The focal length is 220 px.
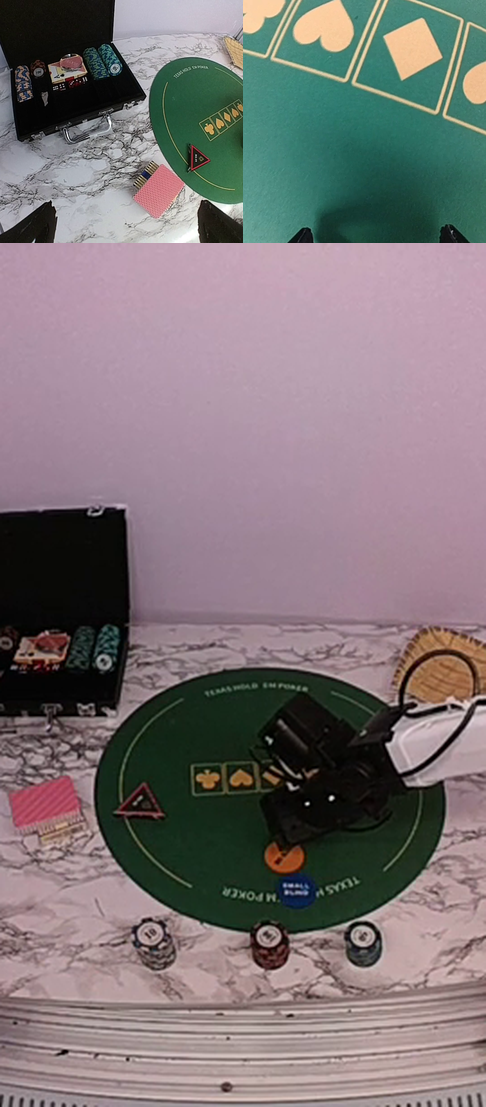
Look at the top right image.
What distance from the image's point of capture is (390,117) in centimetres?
10.1

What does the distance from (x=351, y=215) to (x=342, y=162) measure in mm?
26

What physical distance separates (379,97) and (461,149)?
0.047m

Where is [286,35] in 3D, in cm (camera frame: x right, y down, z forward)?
(-4.1, -4.5, 10.5)

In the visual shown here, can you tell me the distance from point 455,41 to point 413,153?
0.201 ft

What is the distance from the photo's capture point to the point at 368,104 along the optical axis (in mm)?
101

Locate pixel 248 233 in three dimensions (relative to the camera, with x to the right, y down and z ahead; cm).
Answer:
(-6.6, 6.1, 10.0)

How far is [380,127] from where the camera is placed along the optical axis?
3.96 inches

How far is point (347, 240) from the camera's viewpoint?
0.098 m

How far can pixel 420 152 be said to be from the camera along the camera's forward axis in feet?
0.325

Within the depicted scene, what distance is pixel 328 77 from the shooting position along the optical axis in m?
0.103

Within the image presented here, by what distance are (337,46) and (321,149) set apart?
0.050 m

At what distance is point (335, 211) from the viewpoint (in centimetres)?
9.9

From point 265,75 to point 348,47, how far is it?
45mm

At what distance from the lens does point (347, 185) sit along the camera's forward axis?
10.0 centimetres

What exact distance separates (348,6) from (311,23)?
0.83 inches

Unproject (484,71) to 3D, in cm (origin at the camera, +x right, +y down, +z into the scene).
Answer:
(6.2, -2.6, 10.0)

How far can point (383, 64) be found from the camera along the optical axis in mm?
102
